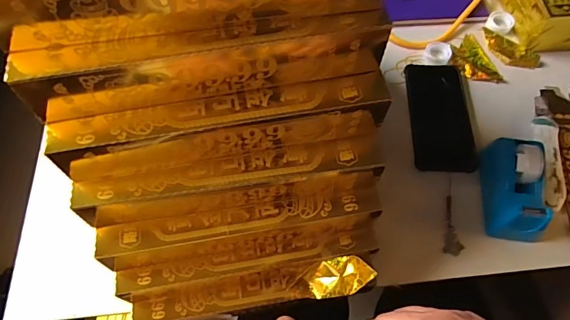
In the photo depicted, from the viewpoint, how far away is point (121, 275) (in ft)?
1.171

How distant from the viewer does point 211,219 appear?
33.4cm

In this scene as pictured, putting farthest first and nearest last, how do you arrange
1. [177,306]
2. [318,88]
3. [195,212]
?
1. [177,306]
2. [195,212]
3. [318,88]

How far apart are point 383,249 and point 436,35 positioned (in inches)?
13.51

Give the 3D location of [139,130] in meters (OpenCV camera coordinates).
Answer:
(-0.096, -0.019, 0.272)

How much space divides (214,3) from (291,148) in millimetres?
121

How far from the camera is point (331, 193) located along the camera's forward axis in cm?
34.5

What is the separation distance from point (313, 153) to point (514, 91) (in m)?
0.393

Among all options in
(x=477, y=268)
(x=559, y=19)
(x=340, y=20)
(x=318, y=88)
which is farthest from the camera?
(x=559, y=19)

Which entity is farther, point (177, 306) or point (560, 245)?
point (560, 245)

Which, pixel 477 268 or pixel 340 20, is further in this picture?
pixel 477 268

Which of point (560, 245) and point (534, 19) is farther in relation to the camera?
point (534, 19)

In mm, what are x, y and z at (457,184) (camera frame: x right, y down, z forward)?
(208, 29, 495)

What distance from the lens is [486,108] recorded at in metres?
0.554

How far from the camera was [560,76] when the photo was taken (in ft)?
1.921

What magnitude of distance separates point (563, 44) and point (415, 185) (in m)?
0.332

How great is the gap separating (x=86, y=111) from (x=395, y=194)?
363 millimetres

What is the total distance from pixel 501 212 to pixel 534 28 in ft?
1.038

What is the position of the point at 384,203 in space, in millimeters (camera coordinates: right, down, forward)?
(122, 53, 505)

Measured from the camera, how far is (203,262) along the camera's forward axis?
36.2cm

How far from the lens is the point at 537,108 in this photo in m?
0.548

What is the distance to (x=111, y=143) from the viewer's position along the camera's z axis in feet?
0.888

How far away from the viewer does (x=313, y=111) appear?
0.935 feet
